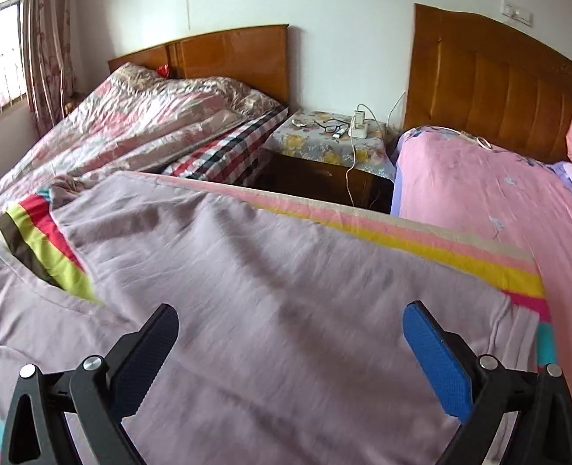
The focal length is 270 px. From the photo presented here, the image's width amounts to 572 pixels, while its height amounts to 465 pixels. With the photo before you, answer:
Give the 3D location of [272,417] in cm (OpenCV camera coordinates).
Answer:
(-1.1, 14.4, 17.5)

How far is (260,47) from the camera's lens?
116.1 centimetres

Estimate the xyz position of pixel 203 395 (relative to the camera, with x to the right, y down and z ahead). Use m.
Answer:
(-0.069, 0.135, 0.188)

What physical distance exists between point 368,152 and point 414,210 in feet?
1.513

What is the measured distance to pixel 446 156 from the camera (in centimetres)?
74.0

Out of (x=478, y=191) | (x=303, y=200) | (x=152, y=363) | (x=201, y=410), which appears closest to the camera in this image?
(x=152, y=363)

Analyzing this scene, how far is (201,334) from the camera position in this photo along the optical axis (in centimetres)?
21.5

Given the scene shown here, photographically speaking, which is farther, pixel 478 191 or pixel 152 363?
pixel 478 191

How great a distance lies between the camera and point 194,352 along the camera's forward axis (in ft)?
0.691

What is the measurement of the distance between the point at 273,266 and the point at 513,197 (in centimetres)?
76.5

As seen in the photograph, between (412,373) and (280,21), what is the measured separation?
1484 mm

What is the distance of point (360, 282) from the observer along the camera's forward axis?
26.5cm

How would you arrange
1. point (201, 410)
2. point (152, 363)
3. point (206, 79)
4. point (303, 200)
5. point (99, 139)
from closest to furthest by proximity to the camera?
1. point (152, 363)
2. point (201, 410)
3. point (303, 200)
4. point (99, 139)
5. point (206, 79)

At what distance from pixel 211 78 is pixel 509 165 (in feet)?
4.871

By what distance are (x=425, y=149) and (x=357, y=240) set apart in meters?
0.670

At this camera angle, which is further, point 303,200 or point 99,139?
point 99,139

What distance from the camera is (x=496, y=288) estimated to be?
0.257 metres

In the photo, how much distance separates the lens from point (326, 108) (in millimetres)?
1320

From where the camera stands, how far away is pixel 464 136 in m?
0.881

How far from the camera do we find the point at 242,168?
3.440 feet

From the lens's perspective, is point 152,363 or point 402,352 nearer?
point 152,363

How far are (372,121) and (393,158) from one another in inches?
10.48

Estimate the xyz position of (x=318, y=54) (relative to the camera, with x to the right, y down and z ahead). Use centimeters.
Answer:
(15.6, -88.4, 113.8)
